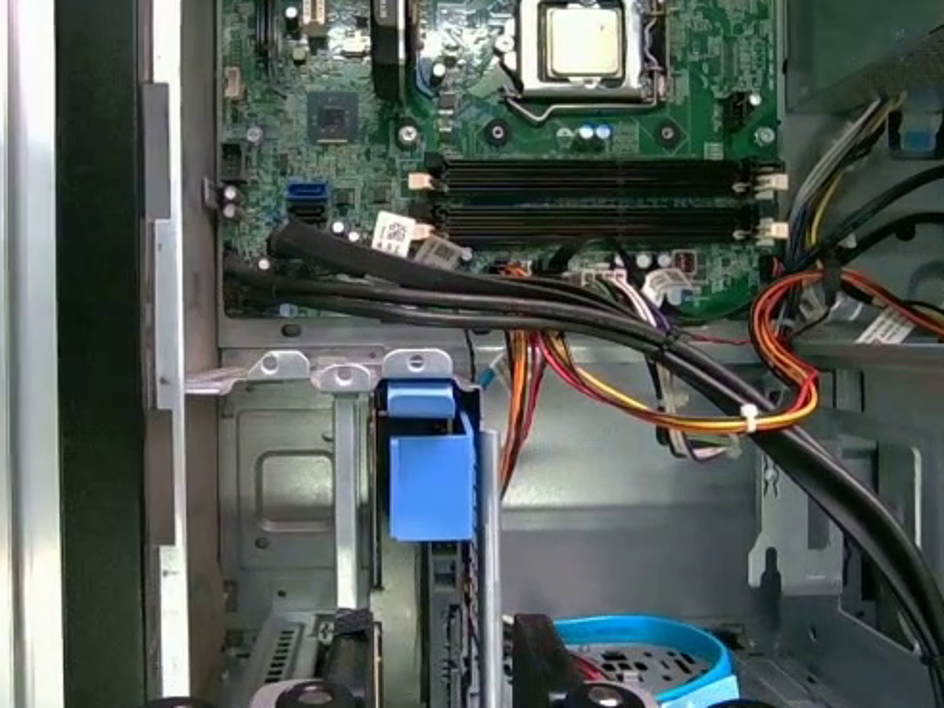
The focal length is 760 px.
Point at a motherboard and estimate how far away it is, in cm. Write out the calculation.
Pixel: (488, 68)
Endpoints: (221, 93), (776, 93)
Size in the image = 776 - 221 = 555 px
Real size ≈ 24.2 cm
Depth = focal length * real size / size in the image = 760 * 24.2 / 555 = 33.1 cm
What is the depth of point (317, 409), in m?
0.340
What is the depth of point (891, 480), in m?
0.328
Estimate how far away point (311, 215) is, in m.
0.320
